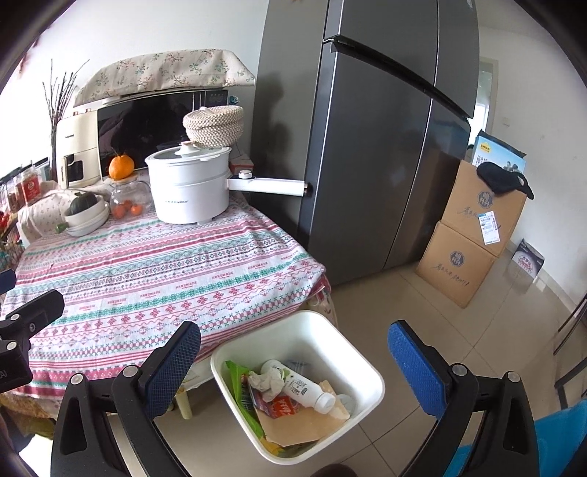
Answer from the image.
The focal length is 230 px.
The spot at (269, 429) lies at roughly 11.3 inches from the camera.
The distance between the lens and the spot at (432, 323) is 29.9 inches.
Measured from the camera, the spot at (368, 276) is 37.4 inches away.
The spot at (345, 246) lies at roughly 28.3 inches from the camera.
